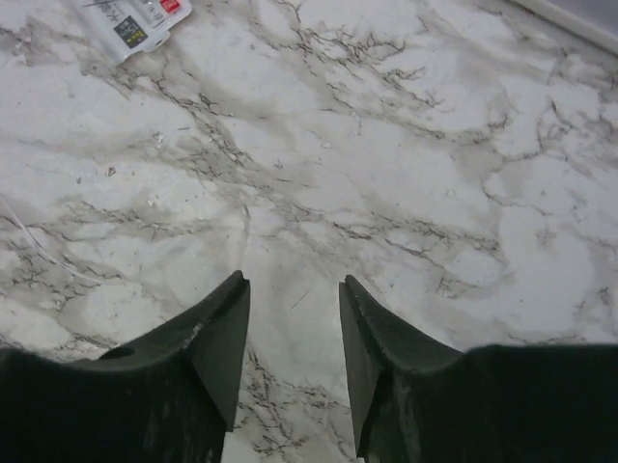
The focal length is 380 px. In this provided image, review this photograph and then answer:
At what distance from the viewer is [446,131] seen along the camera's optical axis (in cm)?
30.1

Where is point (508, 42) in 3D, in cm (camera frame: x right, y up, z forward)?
(16.6, 16.2, 31.6)

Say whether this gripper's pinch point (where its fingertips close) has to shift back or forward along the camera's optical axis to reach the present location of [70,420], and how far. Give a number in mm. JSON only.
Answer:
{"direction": "back", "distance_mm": 108}

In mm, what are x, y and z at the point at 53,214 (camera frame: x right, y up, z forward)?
(-198, 15, 287)

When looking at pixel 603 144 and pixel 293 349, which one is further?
pixel 603 144

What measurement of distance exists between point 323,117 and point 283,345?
17.9 cm

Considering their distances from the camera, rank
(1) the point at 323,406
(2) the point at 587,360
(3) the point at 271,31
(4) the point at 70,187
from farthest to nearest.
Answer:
1. (3) the point at 271,31
2. (4) the point at 70,187
3. (1) the point at 323,406
4. (2) the point at 587,360

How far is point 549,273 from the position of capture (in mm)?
283

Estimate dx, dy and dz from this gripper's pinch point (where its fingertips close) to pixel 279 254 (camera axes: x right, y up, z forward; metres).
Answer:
(-0.018, 0.005, 0.135)

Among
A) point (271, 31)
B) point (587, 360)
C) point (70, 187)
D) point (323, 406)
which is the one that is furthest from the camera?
point (271, 31)

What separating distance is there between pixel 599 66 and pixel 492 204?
0.511ft

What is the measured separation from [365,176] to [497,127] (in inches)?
4.55

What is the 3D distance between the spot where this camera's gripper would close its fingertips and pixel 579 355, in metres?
0.119

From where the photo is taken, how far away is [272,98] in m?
0.305

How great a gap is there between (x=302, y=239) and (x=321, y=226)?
0.68 inches

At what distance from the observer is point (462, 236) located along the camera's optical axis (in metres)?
0.287

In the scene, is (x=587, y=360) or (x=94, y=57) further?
(x=94, y=57)

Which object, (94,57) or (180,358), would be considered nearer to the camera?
(180,358)

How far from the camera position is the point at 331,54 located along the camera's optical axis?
31.2cm

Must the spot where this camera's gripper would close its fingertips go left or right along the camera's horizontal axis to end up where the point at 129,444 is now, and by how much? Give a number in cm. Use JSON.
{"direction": "left", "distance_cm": 2.0}

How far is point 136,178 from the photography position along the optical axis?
0.960 ft

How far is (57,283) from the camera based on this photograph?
0.279 m

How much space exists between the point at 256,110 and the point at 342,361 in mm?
204

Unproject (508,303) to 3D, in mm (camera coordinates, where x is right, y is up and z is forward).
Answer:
(146, -51, 279)

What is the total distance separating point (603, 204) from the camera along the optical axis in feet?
0.959

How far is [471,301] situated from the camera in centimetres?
27.9

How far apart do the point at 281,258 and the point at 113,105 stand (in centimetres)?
18.5
